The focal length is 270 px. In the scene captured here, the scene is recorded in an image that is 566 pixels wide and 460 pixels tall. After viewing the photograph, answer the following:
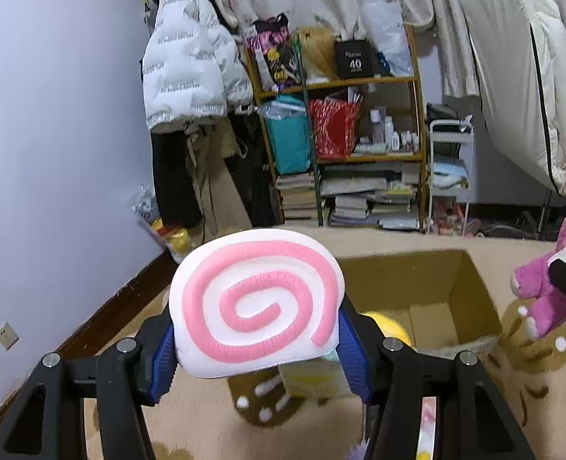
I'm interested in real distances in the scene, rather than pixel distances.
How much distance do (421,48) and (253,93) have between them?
86.1 cm

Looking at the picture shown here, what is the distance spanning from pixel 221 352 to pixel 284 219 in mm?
1242

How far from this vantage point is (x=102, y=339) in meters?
0.990

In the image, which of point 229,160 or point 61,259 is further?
point 229,160

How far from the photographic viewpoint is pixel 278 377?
0.325 meters

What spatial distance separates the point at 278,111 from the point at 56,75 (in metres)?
0.994

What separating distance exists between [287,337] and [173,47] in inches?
40.30

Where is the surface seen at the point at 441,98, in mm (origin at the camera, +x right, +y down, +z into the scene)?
(795, -628, 1054)

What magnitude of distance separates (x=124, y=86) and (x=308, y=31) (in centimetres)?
90.0

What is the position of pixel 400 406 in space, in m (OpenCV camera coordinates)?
(0.029, 0.043, 0.051)

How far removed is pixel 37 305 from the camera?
730 millimetres

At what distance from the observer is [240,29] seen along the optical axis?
1.070 meters

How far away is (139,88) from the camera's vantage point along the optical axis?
1099mm

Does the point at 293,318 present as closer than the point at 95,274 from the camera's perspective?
Yes

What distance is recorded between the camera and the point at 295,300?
0.319 ft

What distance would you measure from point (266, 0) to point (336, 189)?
39.35 inches

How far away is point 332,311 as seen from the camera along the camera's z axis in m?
0.097

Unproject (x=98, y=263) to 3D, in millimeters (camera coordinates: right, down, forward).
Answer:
(-821, 158, 1013)

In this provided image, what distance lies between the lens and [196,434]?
0.258 metres

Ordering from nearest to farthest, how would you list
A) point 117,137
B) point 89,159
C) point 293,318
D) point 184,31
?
point 293,318 → point 184,31 → point 89,159 → point 117,137

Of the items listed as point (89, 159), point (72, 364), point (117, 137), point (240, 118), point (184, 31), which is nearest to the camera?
point (72, 364)

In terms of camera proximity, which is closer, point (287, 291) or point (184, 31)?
point (287, 291)

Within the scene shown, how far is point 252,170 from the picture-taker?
130.9 centimetres
